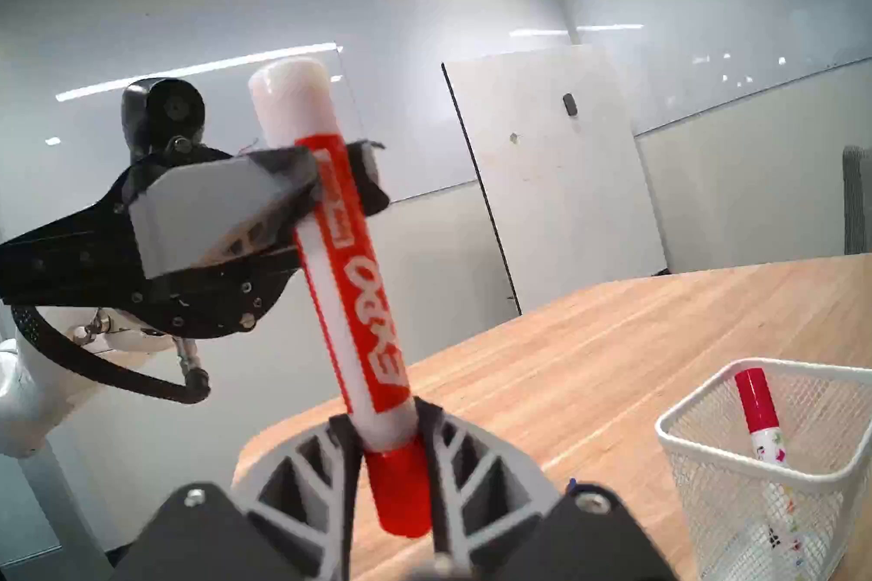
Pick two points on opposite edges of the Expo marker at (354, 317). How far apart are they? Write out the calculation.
Actual size: about 12.4 cm
Endpoints: (283, 64), (416, 538)
Size in pixels = sqrt((416 - 283)^2 + (538 - 64)^2) = 492 px
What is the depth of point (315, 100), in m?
0.09
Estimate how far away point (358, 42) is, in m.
2.11
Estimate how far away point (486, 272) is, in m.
2.36
